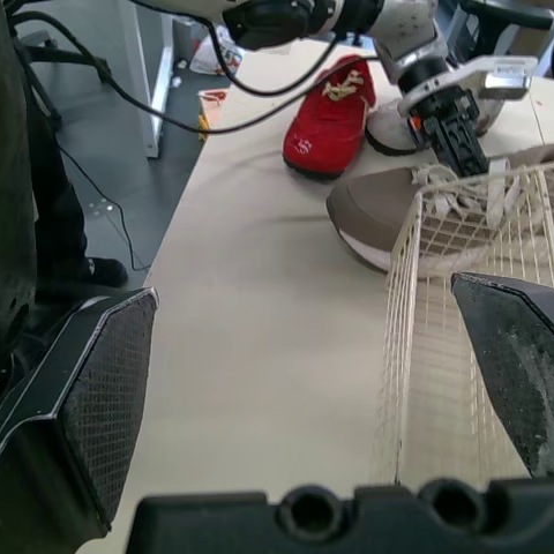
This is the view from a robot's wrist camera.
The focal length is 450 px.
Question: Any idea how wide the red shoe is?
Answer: My estimate is 70 millimetres.

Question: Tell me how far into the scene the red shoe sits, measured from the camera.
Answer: Looks like 443 millimetres.

